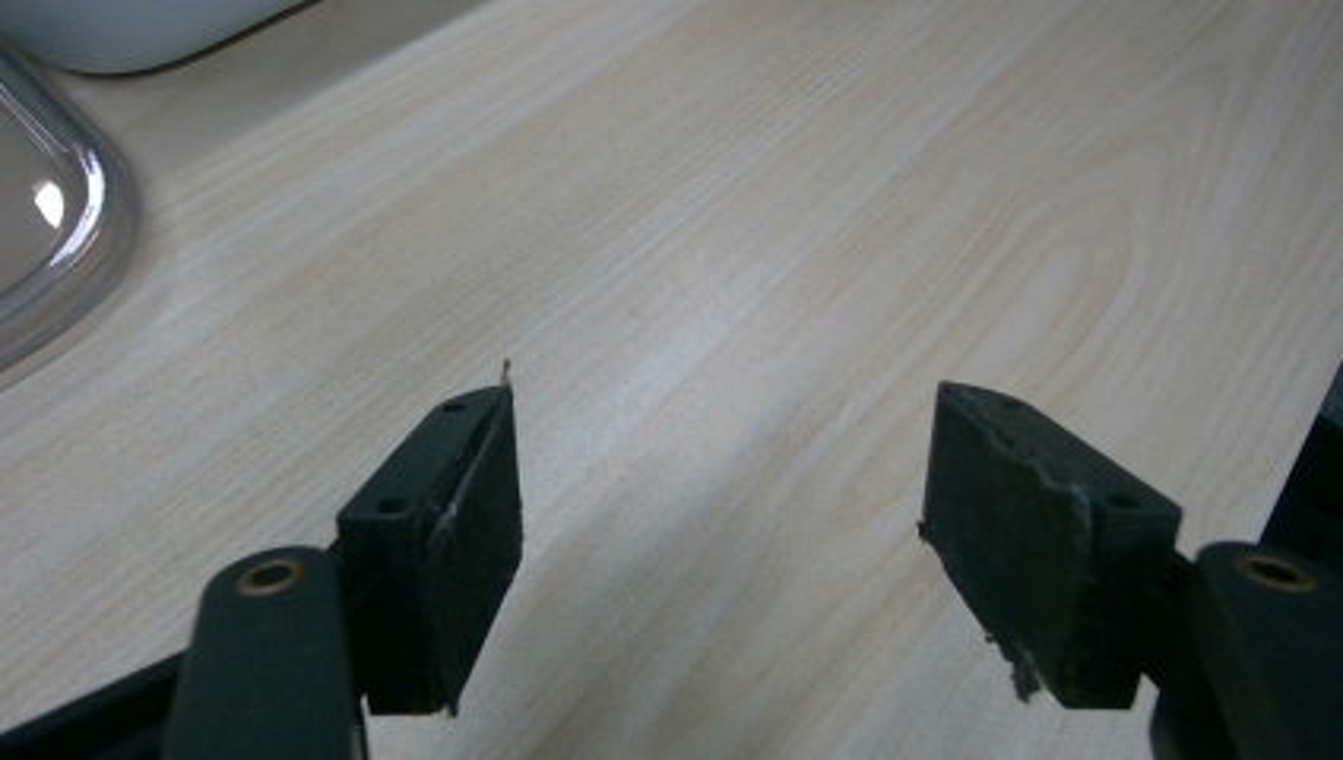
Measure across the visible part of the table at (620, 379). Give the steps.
Real span ≈ 28.4 cm
Edge pixels: (26, 379), (1328, 379)
Span in the image = 1328 − 26 = 1302 px
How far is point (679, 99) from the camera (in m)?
0.187
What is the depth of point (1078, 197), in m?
0.183
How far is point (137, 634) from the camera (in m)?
0.116
